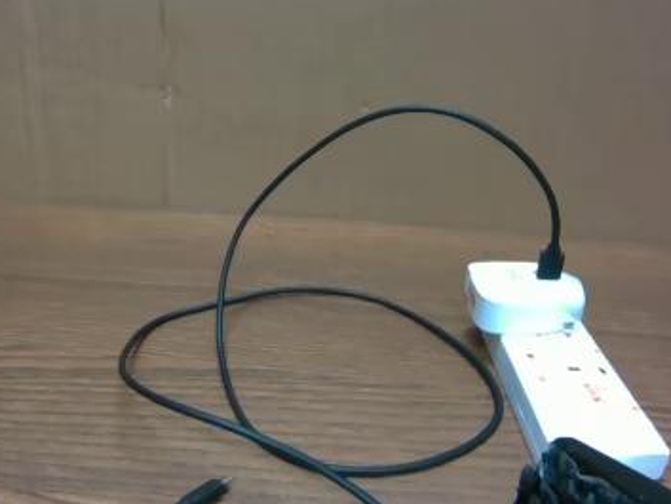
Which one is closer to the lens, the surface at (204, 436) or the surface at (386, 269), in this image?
the surface at (204, 436)
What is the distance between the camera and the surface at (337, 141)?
23.6 inches
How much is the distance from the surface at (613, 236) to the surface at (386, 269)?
9.4 inches
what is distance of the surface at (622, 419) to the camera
14.0 inches
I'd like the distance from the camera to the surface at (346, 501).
12.5 inches
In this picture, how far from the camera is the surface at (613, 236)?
25.0 inches
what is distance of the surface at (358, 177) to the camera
24.1 inches
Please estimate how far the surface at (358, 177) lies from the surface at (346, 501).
14.1 inches
